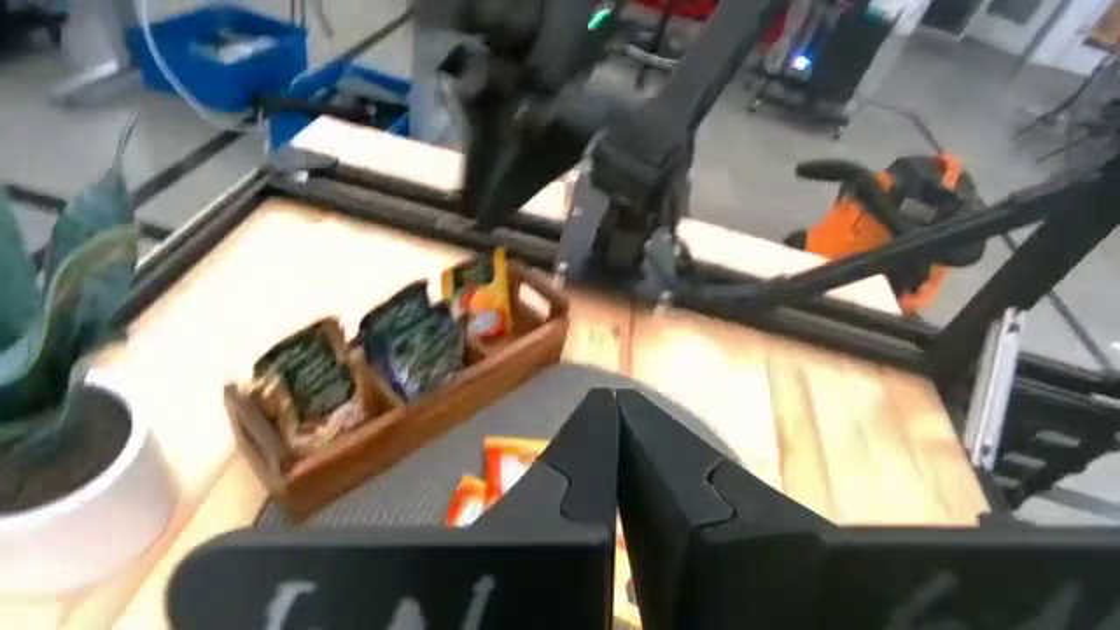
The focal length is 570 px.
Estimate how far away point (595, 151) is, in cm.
50.5
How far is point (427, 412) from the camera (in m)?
0.393
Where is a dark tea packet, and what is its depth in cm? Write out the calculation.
Location: (308, 387)
Edges: (285, 340), (340, 433)
Size in the image = sqrt((340 - 285)**2 + (433 - 340)**2) = 108 px
True size ~ 6.6 cm
Distance from the camera = focal length * true size / size in the image = 570 * 6.6 / 108 = 34.8 cm
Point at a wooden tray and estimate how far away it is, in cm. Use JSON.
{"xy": [305, 482], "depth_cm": 33.3}
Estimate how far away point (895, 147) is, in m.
3.670
